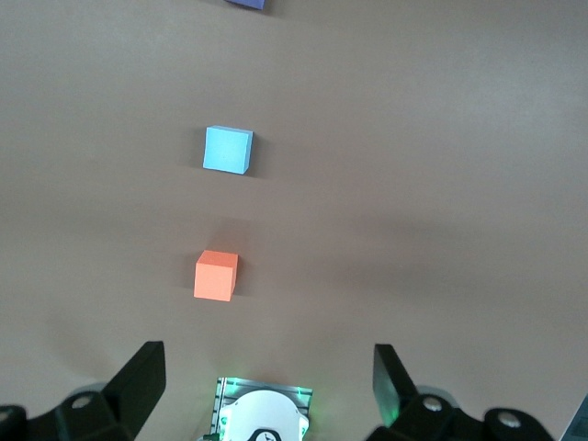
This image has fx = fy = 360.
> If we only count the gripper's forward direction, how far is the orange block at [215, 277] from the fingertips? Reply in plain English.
Something like 41.1 cm.
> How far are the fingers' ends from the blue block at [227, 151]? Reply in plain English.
Estimated at 39.8 cm.
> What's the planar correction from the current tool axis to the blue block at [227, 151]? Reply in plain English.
Aligning the claw with the blue block at [227, 151] in the end effector's frame takes 8.6 cm to the left and 12.1 cm up.
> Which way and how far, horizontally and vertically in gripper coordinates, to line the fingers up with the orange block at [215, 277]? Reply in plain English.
Go 11.7 cm to the left and 7.9 cm down.
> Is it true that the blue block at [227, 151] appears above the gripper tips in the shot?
Yes.
